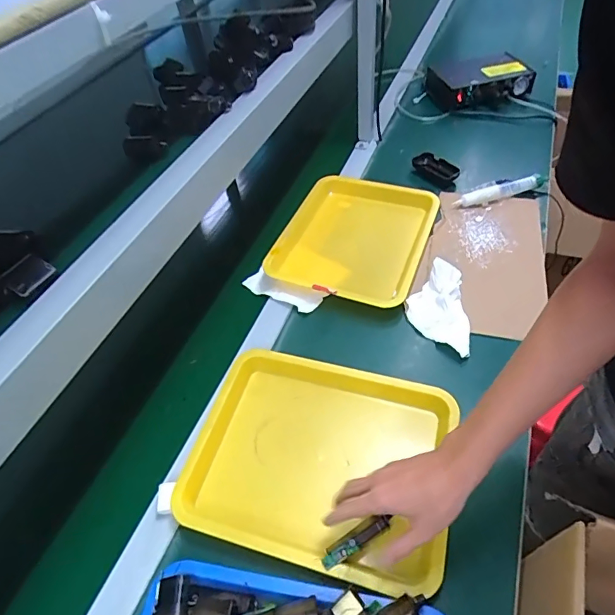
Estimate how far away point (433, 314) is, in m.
0.705
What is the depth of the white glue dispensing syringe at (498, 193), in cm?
90.7
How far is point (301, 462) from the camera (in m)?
0.569
